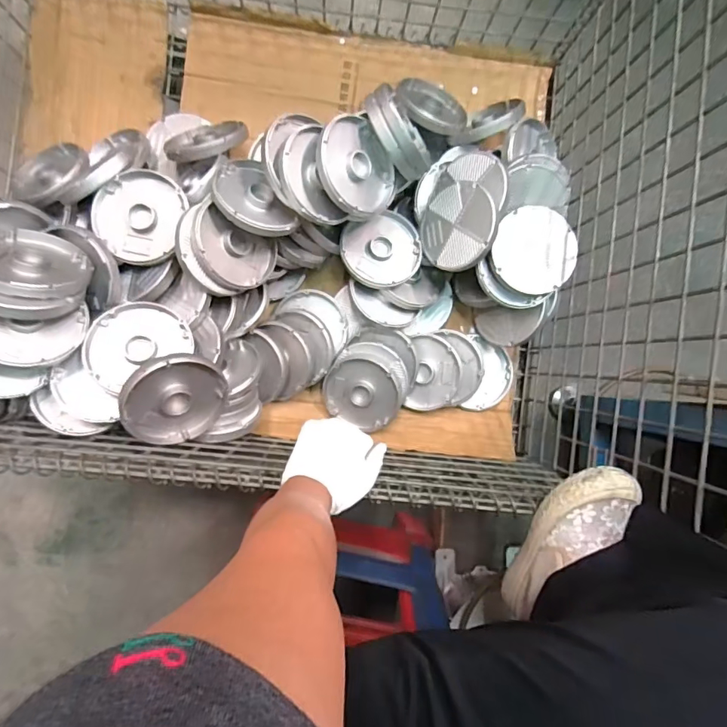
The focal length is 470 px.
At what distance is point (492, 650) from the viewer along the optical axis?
29.5 cm

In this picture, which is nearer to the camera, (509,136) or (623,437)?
(623,437)

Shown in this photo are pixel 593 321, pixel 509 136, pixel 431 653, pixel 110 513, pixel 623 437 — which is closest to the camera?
pixel 431 653

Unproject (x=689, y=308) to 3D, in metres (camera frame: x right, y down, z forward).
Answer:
(0.352, -0.060, 0.505)

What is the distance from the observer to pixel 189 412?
2.203 feet

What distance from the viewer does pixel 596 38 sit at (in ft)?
2.470

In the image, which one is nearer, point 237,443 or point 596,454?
point 596,454

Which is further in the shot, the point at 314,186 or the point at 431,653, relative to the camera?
the point at 314,186

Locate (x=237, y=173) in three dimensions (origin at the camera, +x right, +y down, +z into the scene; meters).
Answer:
(-0.195, -0.293, 0.721)

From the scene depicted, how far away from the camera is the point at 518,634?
0.297m

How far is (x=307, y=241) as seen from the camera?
0.790 metres

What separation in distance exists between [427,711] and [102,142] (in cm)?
97.3

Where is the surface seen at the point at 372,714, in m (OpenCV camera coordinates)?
(0.006, 0.214, 0.285)

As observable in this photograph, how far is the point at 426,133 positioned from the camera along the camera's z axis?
86.6cm

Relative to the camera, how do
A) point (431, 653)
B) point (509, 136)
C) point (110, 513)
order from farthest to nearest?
1. point (110, 513)
2. point (509, 136)
3. point (431, 653)

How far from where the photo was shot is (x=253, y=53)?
0.884 m

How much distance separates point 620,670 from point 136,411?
586mm

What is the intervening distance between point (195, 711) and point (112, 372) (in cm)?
60.9

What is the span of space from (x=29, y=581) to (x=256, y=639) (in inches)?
43.18

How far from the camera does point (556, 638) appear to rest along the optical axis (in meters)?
0.282

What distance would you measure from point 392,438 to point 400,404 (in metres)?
0.071

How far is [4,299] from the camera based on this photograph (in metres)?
0.576

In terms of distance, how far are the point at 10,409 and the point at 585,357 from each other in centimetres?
83.9
